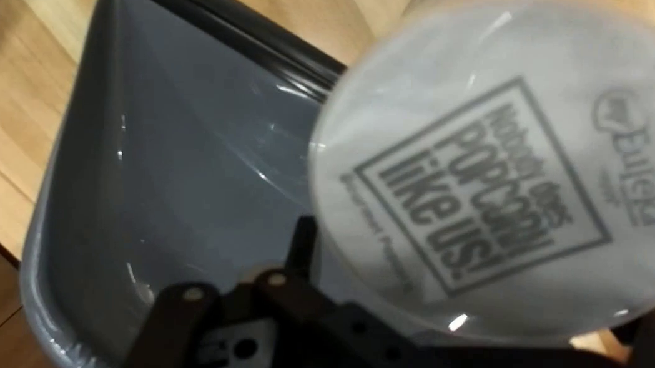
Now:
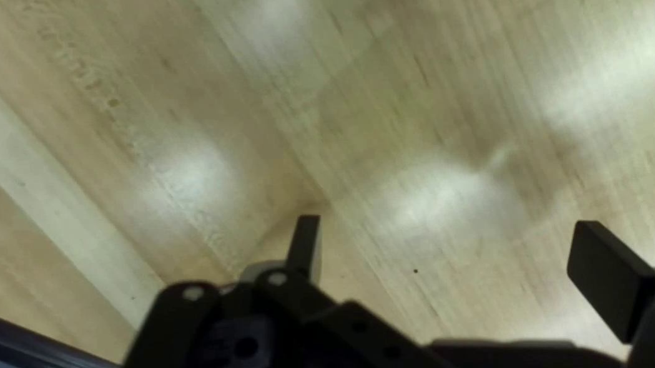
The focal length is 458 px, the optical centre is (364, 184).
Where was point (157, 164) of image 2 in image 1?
out of view
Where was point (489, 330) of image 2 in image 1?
out of view
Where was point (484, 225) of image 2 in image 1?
out of view
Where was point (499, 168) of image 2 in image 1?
out of view
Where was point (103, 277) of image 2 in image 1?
out of view
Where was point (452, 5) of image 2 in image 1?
out of view
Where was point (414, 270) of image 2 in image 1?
out of view
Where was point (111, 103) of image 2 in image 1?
out of view
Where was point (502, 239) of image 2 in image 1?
out of view
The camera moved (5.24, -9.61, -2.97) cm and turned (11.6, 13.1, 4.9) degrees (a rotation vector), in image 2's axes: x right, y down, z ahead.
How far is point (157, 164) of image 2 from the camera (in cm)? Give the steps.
Match in image 1: out of view, so can't triangulate
Estimated depth ≈ 17.0 cm
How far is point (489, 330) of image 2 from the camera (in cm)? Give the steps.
Match in image 1: out of view, so can't triangulate
Estimated depth ≈ 19.9 cm
